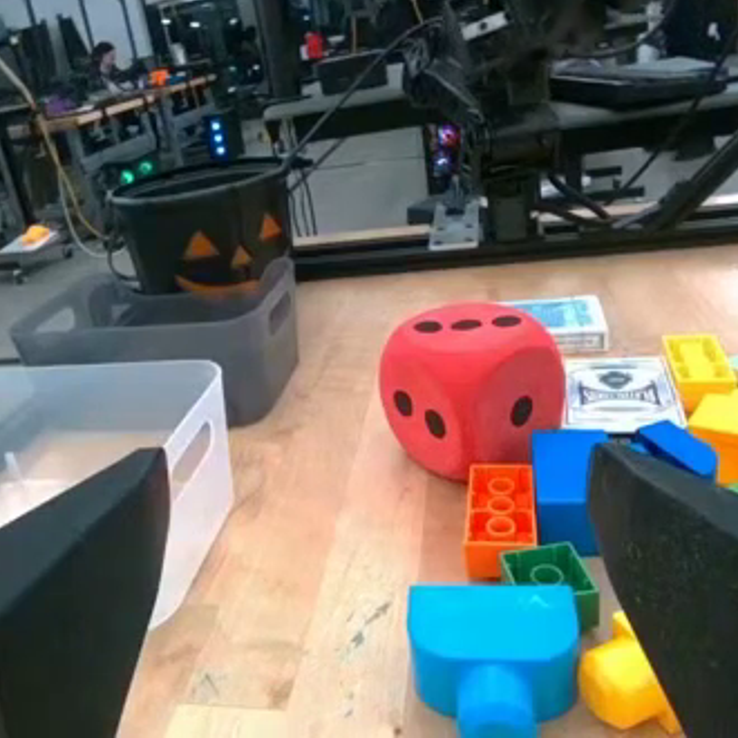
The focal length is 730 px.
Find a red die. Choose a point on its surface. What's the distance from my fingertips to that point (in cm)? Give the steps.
Where the fingertips would meet: at (373, 470), depth ≈ 11.0 cm
Red die: at (472, 390), depth ≈ 36.1 cm
Forward = object depth − fingertip depth = 36.1 − 11.0 = 25.1 cm
Right of the fingertips ≈ 7.3 cm
Down from the fingertips ≈ 0.4 cm
Straight-line distance = √(forward² + right² + down²) = √(25.1² + 7.3² + 0.4²) = 26.1 cm
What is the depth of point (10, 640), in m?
0.06
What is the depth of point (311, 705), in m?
0.29
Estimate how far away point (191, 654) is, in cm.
32.4
